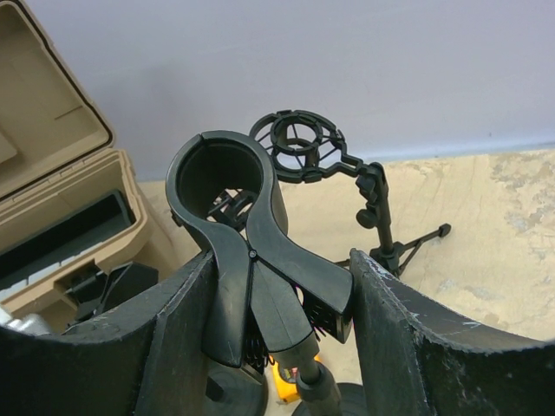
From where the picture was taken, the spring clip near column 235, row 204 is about 0.361 metres away.
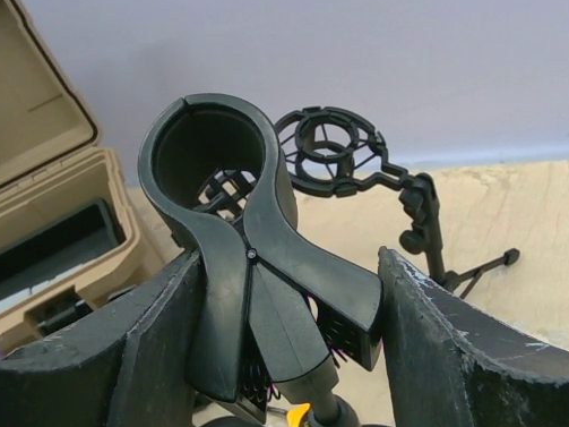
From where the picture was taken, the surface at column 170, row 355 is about 0.099 metres away.
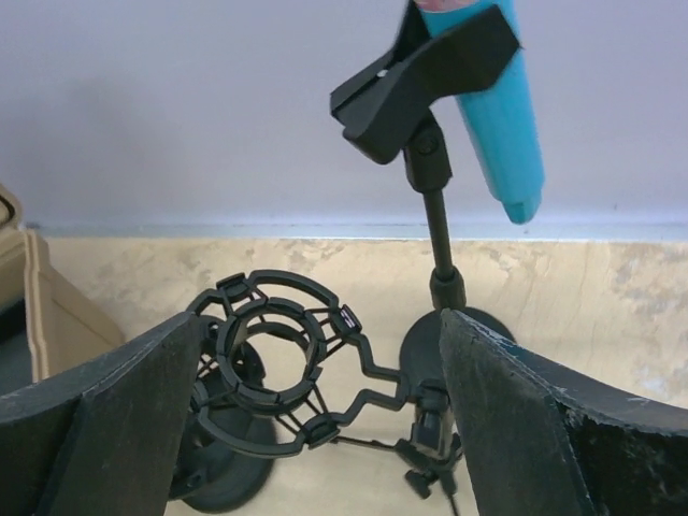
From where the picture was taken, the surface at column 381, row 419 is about 0.430 metres away.
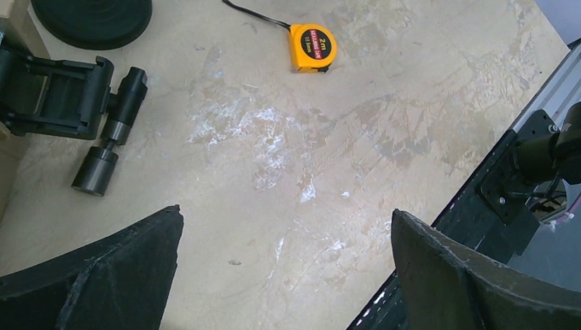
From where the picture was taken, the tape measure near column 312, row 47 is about 0.434 metres away.
